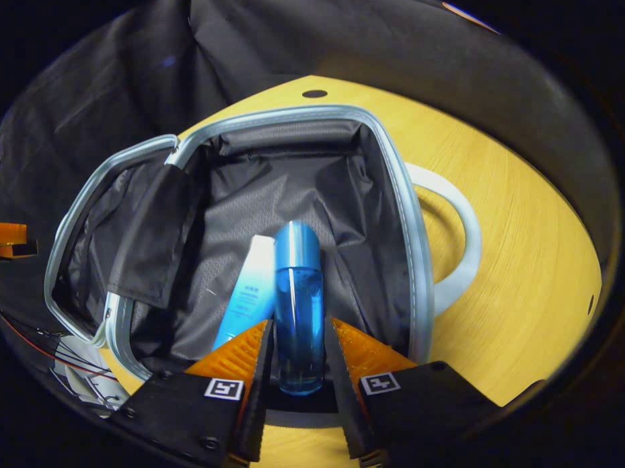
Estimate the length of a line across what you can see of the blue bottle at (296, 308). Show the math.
Real size ~ 3.2 cm
Edge pixels: (274, 308), (325, 308)
Size in pixels = 325 - 274 = 51 px
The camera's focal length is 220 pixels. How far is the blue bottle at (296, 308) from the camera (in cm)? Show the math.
Distance from the camera = focal length * real size / size in pixels = 220 * 3.2 / 51 = 13.8 cm
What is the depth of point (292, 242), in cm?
14.8
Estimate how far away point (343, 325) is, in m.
0.124
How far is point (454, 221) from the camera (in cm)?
21.0
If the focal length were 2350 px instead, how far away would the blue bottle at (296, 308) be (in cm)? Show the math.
Distance from the camera = focal length * real size / size in pixels = 2350 * 3.2 / 51 = 147.5 cm
